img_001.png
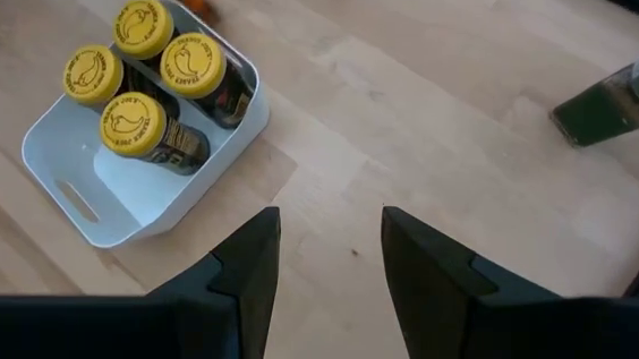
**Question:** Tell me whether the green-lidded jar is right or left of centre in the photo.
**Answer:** right

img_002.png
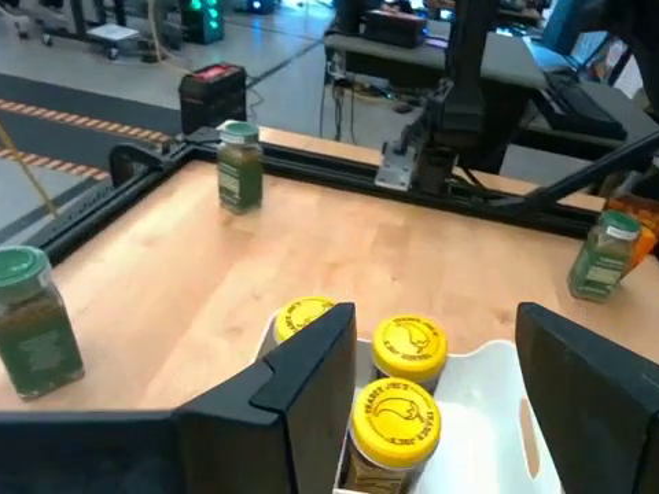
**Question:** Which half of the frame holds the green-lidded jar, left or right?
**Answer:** left

